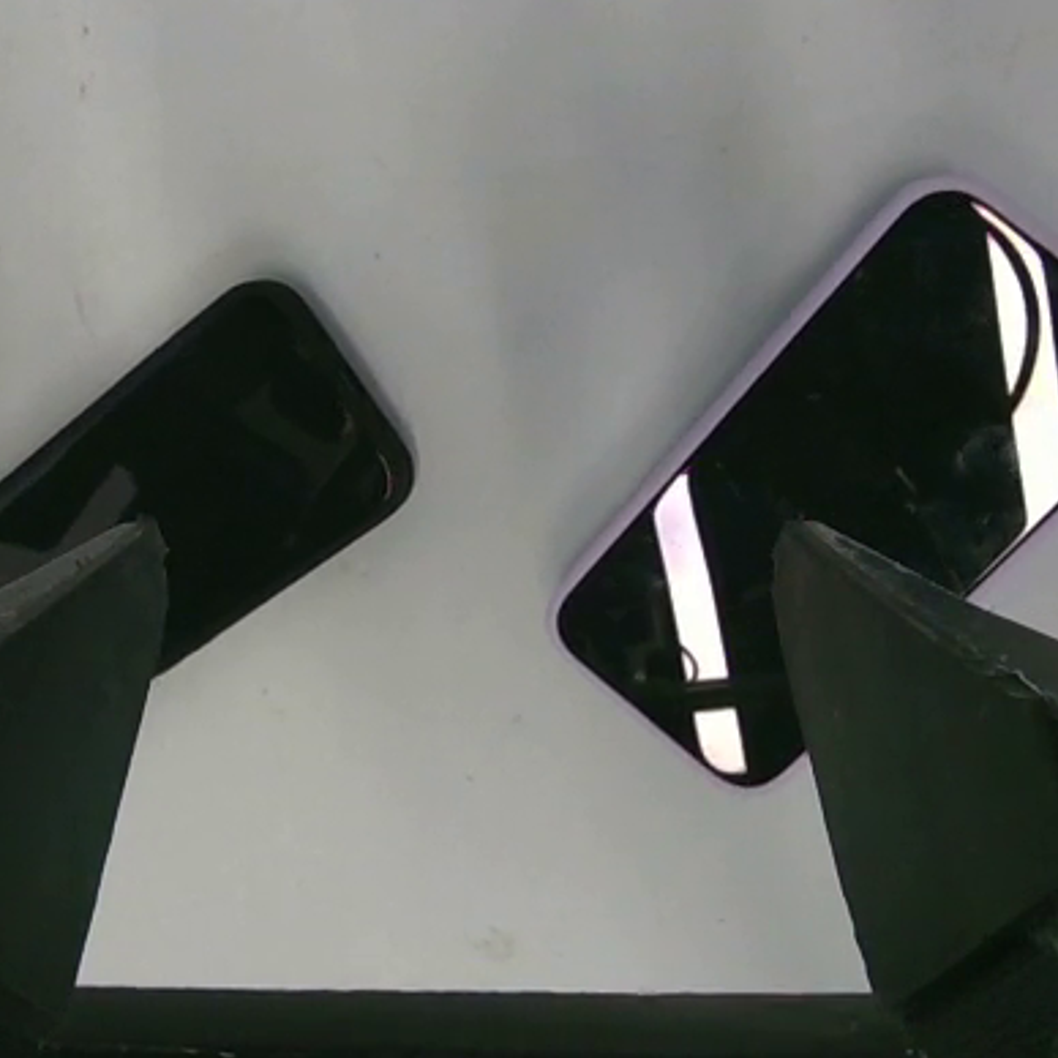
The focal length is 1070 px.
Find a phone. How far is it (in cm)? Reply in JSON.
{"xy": [958, 377], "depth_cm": 24.3}
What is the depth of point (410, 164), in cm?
28.2
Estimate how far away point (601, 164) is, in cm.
26.9
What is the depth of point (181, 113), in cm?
29.8
